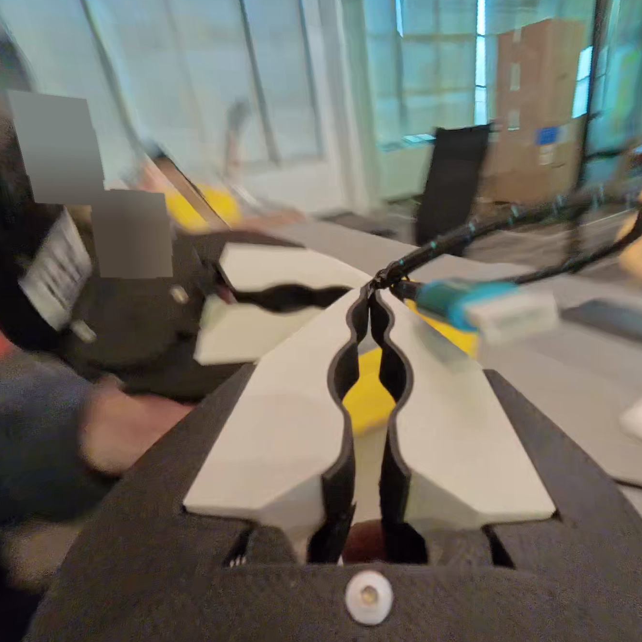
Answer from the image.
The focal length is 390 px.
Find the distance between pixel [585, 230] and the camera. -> Approximately 124.1 inches.
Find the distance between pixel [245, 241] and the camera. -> Approximately 8.0 inches.
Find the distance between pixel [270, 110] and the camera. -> Approximately 197.3 inches.
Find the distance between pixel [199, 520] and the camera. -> Approximately 2.5 inches.
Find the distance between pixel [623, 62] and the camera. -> Approximately 155.7 inches.
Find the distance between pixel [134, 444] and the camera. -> Approximately 9.0 inches.
